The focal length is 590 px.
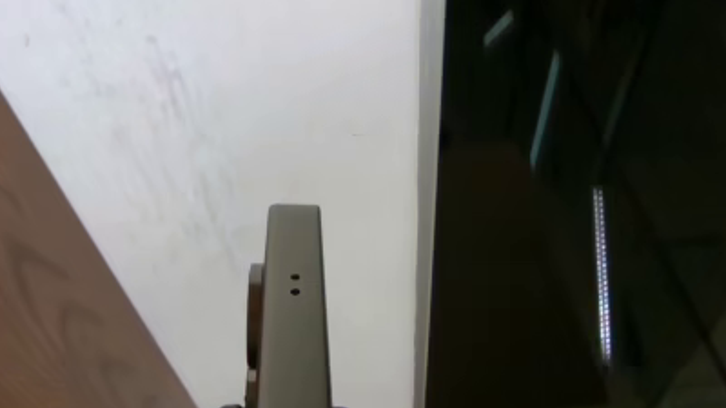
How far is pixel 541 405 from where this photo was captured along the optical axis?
4.119 ft

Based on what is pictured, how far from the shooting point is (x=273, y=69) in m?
0.490

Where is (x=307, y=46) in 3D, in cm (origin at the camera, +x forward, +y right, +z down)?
(47.7, -4.6, -12.6)

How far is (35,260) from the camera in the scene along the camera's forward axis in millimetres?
505

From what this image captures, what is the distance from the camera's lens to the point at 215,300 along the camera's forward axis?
734mm

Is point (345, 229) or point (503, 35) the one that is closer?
point (503, 35)

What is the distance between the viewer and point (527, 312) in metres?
0.991

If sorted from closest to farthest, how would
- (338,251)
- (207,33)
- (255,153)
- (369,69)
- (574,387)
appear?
(207,33) → (369,69) → (255,153) → (338,251) → (574,387)

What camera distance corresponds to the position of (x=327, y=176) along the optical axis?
0.586 m

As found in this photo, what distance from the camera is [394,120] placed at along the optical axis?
1.781ft

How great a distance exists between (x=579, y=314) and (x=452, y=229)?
40.2cm

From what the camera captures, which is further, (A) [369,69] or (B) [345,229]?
(B) [345,229]

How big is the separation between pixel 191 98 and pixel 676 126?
58.4 cm

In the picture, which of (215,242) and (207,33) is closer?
(207,33)

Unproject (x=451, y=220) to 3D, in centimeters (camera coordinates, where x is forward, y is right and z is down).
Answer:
(75.5, 10.8, 2.1)

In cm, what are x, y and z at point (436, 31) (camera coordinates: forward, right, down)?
(48.1, 5.6, -13.6)

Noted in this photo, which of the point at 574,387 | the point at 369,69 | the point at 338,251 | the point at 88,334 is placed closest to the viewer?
the point at 369,69

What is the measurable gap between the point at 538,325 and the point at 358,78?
67.8cm

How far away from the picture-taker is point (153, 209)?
1.976ft

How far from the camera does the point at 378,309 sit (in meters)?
0.772

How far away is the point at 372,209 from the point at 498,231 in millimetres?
252

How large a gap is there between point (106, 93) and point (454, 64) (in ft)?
1.026

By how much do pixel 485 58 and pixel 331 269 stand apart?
292 mm
